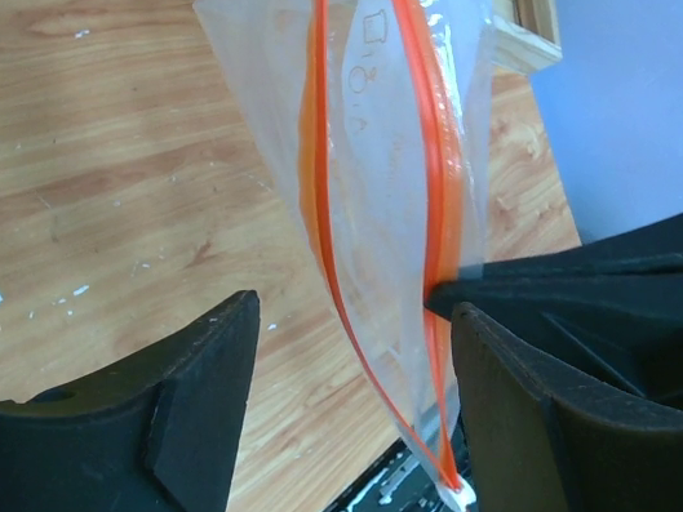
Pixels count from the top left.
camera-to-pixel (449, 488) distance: 210 mm.
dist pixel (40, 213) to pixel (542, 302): 258 mm.
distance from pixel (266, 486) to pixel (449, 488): 172 mm.
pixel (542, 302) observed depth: 155 mm.
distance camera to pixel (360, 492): 391 mm.
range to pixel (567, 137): 693 mm.
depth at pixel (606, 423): 60 mm.
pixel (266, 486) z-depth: 341 mm.
